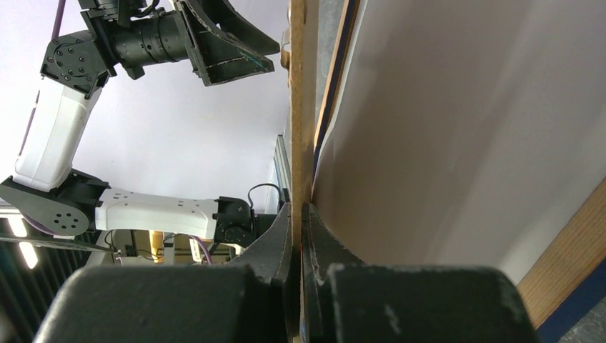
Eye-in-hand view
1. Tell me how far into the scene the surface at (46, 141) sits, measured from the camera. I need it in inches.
16.7 inches, roughly.
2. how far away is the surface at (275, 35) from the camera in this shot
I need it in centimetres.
71.8 centimetres from the camera.
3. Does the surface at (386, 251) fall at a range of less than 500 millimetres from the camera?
yes
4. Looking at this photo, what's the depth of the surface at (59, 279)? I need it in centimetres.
It's about 368.6 centimetres away.
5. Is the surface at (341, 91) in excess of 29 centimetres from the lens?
yes
